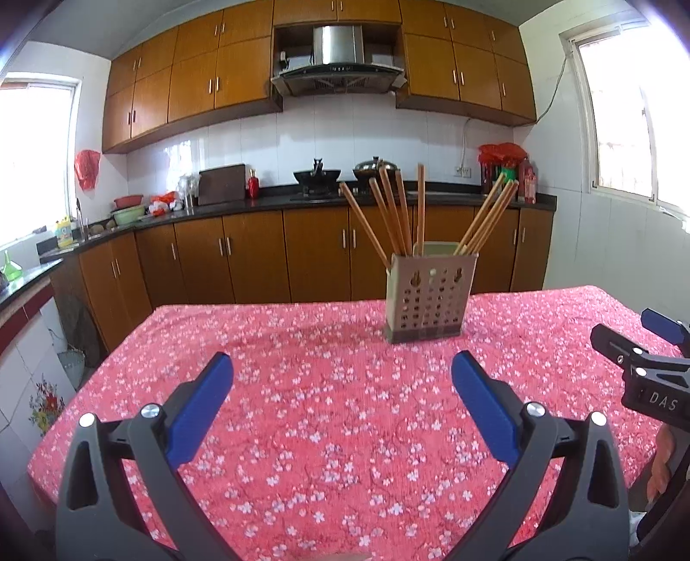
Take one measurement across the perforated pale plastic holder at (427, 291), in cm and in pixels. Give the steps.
Physical size ≈ 15.2 cm
Edge pixels: (429, 338), (433, 242)
Apparent size = √((433 - 429)² + (338 - 242)²) = 96 px
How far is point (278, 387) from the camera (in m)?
0.305
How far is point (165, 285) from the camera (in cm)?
156.1
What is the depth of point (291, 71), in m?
1.216
